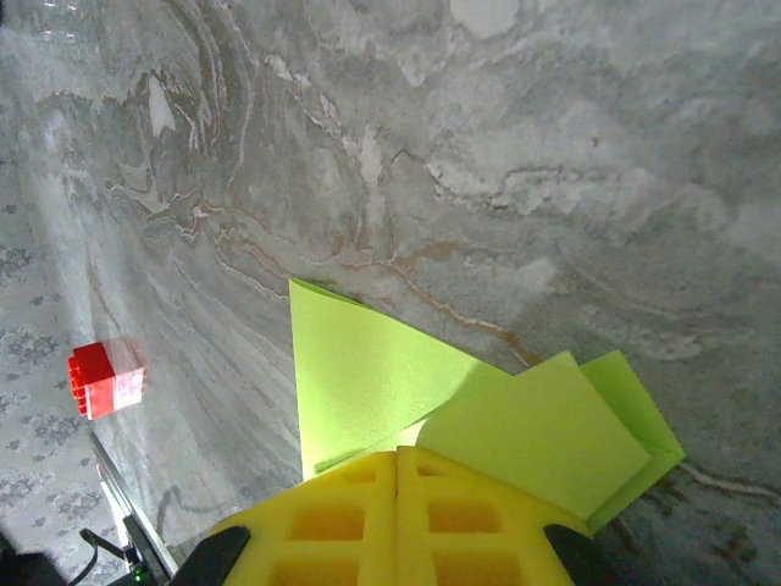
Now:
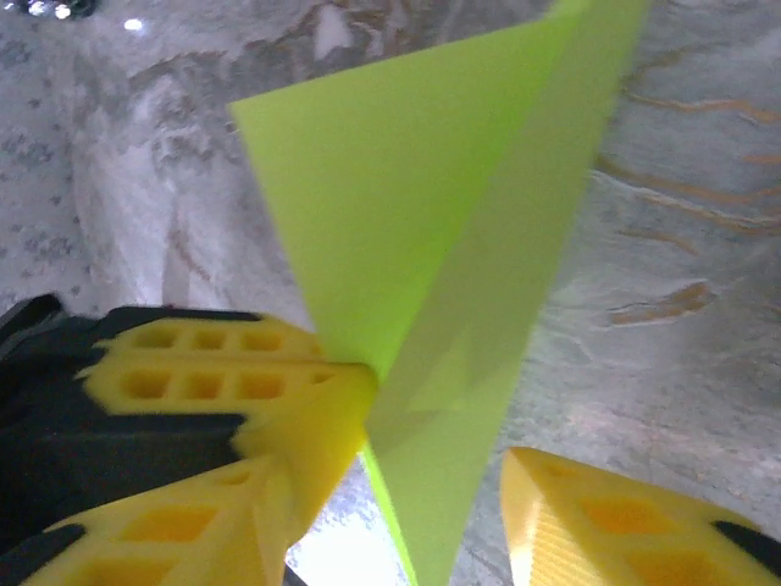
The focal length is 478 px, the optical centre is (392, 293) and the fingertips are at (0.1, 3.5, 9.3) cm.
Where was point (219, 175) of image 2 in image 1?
[109, 230]
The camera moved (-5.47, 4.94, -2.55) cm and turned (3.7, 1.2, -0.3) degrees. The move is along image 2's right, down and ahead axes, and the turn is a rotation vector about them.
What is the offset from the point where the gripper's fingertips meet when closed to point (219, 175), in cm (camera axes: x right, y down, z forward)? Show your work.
Match in image 1: (109, 230)
Lens distortion: small
With the camera's turn undone = (109, 230) rotated by (-3.7, -1.2, 0.3) degrees = (97, 259)
Disparity in x = 97 − 219 = -122 px
Pixels from centre = 97 − 392 = -295 px
Depth = (focal length × move right − pixels from centre × move ahead) ÷ disparity = (478 × (-5.47) − (-295) × (-2.55)) ÷ (-122) = (-2614.66 − 752.25) ÷ (-122) = -3366.91 ÷ (-122) = 27.6 cm
Right of the camera = (x − centre x) × depth ÷ focal length = (219 − 392) × 27.6 ÷ 478 = -10.0 cm
Down from the camera = (y − centre y) × depth ÷ focal length = (175 − 293) × 27.6 ÷ 478 = -6.8 cm
From the fingertips = (right, down, depth) − fingertips = (-10.0, -6.8, 27.6) − (0.1, 3.5, 9.3) = (-10.1, -10.3, 18.3) cm
Between the fingers? no
